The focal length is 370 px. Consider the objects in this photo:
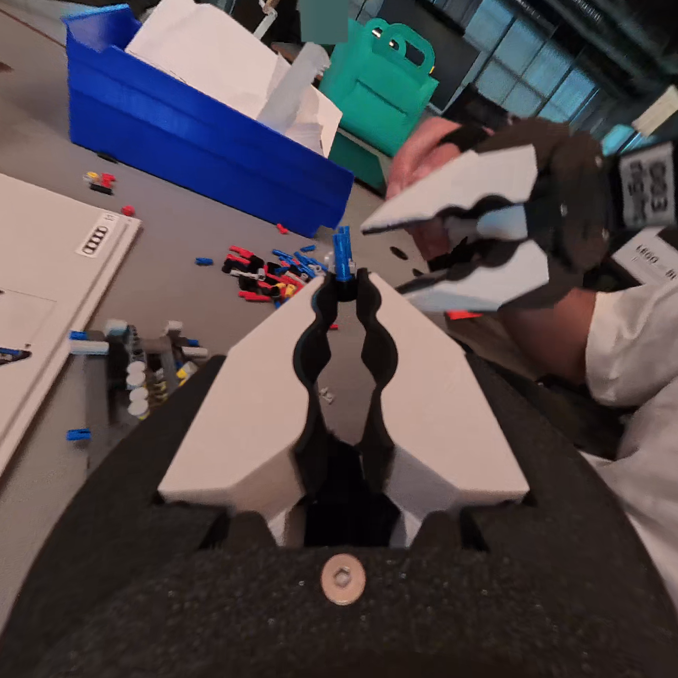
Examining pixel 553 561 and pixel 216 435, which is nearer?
pixel 553 561

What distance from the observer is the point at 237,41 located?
0.460 metres

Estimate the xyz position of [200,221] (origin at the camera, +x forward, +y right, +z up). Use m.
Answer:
(0.378, -0.141, 0.122)

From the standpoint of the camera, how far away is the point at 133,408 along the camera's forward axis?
17.2 cm

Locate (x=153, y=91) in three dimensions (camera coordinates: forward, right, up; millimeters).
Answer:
(332, -169, 228)

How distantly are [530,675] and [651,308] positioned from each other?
1.434 feet

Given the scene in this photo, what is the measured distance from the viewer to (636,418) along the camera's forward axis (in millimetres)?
346

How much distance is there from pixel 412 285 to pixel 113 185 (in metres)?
0.331

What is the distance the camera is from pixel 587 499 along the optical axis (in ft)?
0.208

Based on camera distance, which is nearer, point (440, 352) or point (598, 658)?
point (598, 658)

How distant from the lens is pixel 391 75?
107.2 cm

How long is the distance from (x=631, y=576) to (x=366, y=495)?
0.215m

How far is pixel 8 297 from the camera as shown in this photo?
0.711ft

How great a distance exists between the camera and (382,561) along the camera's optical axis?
53mm

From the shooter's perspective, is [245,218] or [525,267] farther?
[245,218]

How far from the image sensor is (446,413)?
80 mm

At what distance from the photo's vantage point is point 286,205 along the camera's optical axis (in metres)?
0.433

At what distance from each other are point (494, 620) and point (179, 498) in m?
0.051

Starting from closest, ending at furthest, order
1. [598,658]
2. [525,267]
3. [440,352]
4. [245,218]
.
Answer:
1. [598,658]
2. [440,352]
3. [525,267]
4. [245,218]

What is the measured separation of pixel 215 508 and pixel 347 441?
8.47 inches

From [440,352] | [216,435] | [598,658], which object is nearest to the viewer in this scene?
[598,658]

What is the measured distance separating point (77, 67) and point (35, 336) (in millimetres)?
262

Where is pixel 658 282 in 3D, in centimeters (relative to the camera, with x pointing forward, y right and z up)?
(61.9, 55.4, 10.0)
